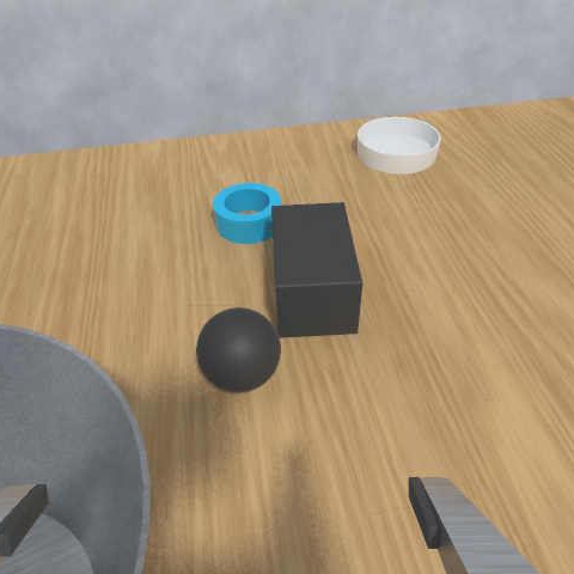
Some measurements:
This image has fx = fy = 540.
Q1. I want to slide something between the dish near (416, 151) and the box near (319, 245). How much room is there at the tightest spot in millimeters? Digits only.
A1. 108

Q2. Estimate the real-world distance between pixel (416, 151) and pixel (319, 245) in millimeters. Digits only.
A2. 198

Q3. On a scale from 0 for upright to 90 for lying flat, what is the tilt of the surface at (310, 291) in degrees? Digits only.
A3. 2

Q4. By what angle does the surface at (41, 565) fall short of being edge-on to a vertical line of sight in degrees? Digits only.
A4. 90

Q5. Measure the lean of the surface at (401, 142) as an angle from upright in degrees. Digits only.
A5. 90

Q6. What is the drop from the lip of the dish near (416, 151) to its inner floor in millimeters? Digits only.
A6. 15

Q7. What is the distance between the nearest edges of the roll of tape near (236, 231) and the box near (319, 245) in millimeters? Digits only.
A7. 18

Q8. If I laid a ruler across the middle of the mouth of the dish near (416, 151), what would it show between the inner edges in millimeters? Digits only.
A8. 65

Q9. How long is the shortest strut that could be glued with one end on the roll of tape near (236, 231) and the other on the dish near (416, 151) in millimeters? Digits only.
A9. 96

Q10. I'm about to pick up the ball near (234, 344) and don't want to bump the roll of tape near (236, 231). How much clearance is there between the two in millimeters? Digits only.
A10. 92

